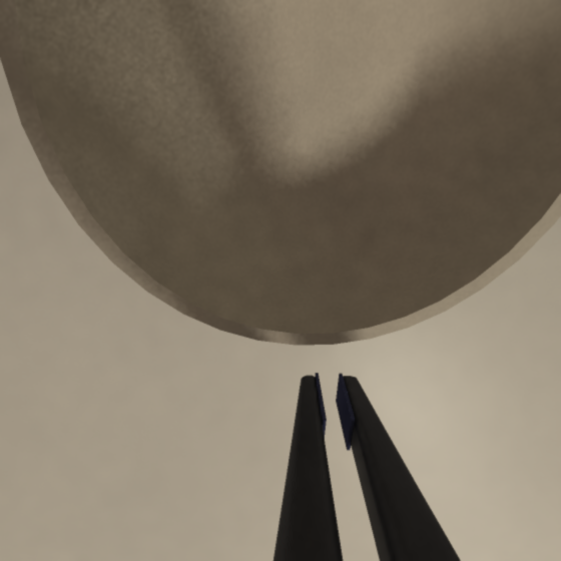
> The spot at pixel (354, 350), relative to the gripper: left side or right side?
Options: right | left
right
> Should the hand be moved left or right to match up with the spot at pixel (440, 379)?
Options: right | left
right
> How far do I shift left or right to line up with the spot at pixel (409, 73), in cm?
1.4 centimeters right
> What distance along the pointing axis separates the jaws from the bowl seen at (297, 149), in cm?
0.6 centimeters
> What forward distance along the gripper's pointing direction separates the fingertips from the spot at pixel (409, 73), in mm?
6 millimeters
